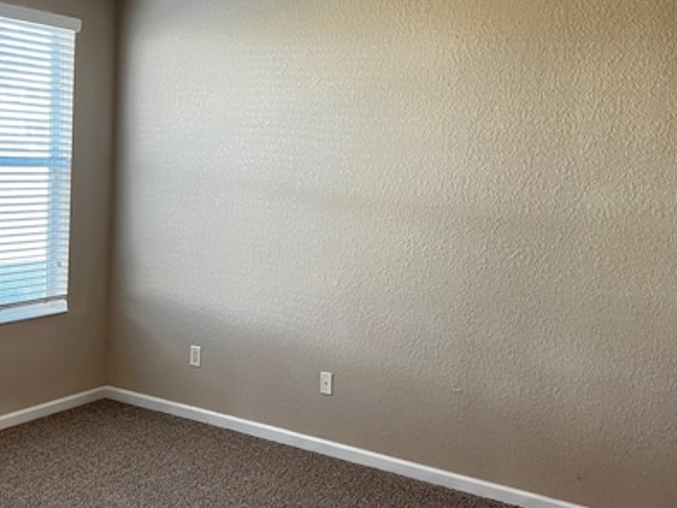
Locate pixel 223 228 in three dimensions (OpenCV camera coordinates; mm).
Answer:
(-607, -137, 4118)

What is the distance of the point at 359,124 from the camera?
3673 millimetres

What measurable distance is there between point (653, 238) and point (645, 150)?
0.34 meters

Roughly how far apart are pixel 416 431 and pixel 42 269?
2.12 metres

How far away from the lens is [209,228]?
416cm

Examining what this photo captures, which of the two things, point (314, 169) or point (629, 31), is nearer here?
point (629, 31)

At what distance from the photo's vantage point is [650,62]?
302 centimetres

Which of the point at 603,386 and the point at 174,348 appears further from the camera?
the point at 174,348

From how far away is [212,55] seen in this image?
406 cm

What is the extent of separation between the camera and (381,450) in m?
3.77

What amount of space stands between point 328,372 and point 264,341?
39 centimetres

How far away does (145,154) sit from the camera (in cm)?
435

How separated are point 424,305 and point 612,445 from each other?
944 millimetres

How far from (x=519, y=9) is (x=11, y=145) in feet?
8.30

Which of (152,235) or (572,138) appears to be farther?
(152,235)

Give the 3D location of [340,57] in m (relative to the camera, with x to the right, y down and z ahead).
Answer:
(0.01, -0.93, 3.69)

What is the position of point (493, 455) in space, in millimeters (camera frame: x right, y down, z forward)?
(667, 865, 3504)

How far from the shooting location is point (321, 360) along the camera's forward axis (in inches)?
154

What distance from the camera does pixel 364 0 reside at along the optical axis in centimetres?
360

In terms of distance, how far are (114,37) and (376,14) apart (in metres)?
1.65

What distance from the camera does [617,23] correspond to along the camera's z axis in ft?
10.1
